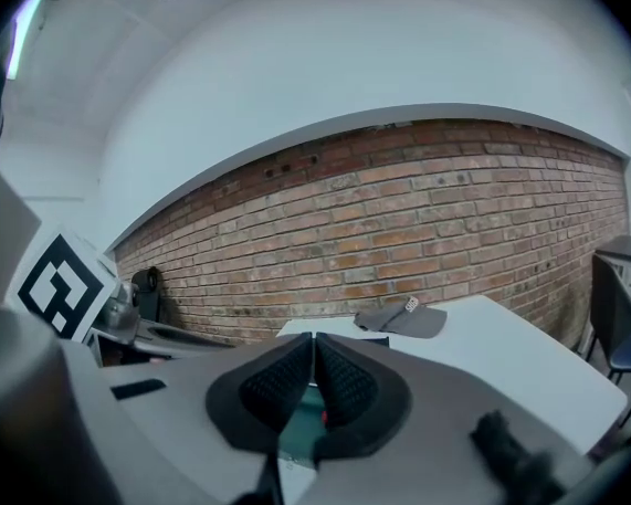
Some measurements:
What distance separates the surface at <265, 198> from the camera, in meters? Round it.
Around 0.67 m.
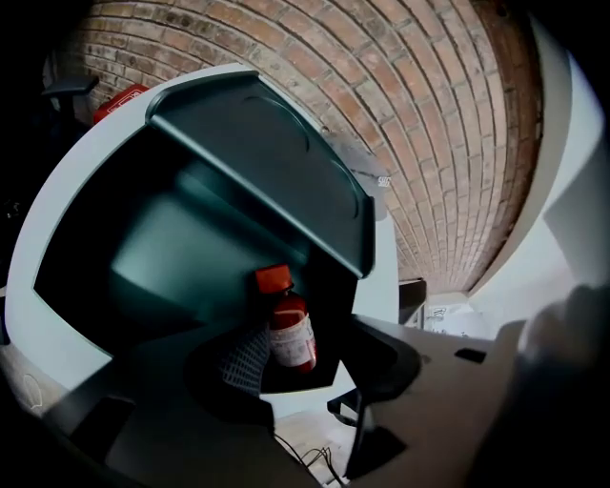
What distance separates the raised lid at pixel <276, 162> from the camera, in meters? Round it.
Around 0.11 m.
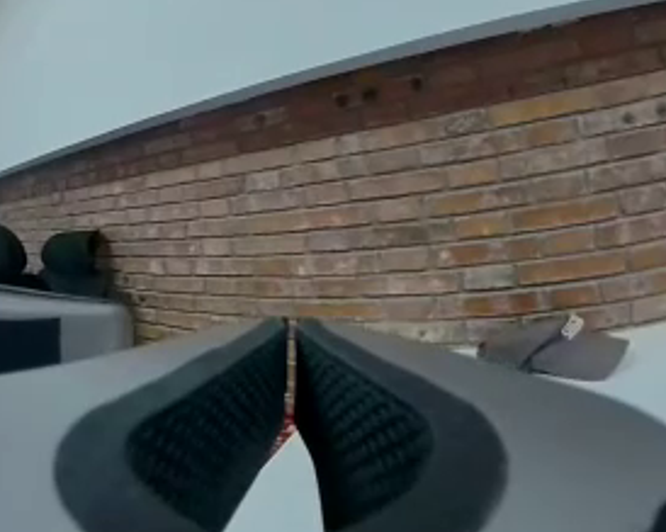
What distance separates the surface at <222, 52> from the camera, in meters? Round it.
Around 0.81 m.
